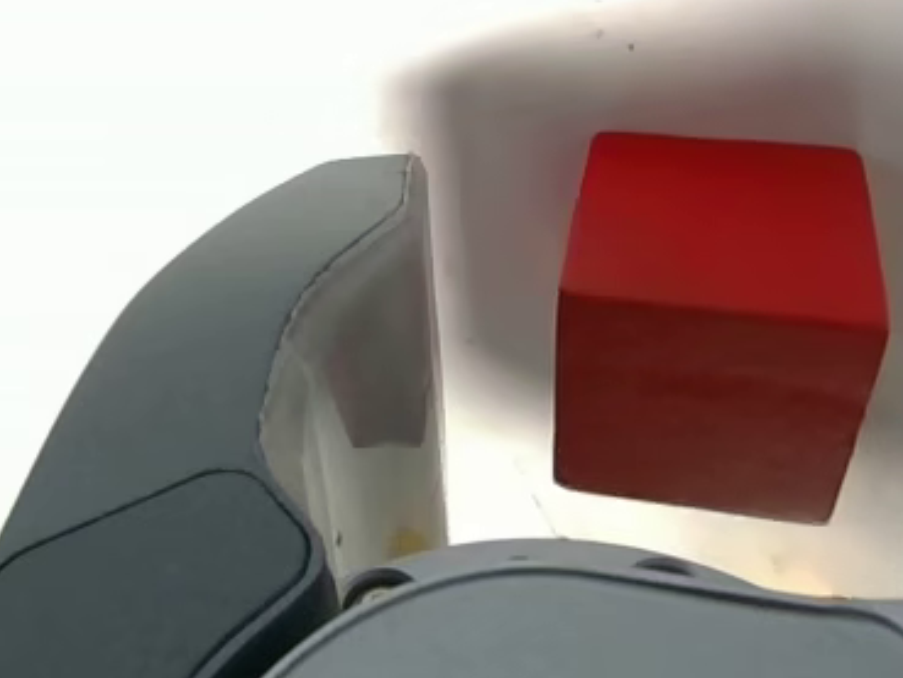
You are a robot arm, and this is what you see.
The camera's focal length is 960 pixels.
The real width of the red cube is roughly 0.04 m.
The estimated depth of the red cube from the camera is 0.12 m.
